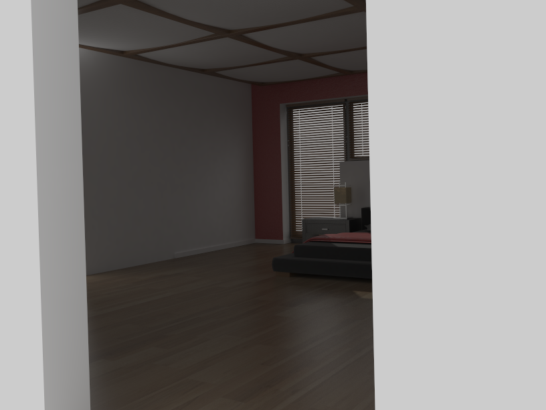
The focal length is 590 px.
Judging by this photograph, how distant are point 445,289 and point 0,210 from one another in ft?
5.20

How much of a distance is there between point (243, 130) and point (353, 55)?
269cm

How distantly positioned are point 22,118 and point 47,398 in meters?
0.97

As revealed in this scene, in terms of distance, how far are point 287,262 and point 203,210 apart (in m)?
2.45

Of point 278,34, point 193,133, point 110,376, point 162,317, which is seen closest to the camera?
point 110,376

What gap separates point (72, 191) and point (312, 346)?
6.31ft

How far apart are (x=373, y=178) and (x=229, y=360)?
2.20m

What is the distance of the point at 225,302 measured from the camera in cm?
483

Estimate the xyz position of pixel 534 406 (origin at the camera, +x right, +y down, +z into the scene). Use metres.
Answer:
(0.52, 0.40, 1.21)

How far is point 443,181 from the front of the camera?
1.28 metres

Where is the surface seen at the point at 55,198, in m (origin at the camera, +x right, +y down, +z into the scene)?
(-0.76, -0.02, 2.06)

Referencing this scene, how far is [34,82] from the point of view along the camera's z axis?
1978mm

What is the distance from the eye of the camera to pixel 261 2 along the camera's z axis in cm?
444

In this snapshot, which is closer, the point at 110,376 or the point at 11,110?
the point at 11,110

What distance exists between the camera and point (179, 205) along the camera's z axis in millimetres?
7667

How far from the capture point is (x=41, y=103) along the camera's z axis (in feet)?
6.57

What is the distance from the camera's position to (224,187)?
27.9 feet

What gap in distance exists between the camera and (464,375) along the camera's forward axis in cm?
128

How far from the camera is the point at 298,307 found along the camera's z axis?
181 inches

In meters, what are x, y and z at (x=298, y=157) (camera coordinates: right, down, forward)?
(0.38, -0.71, 8.93)

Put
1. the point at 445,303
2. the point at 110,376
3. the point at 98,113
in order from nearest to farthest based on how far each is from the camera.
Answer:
the point at 445,303 < the point at 110,376 < the point at 98,113

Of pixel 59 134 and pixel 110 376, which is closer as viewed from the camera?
pixel 59 134

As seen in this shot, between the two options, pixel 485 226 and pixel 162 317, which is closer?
pixel 485 226
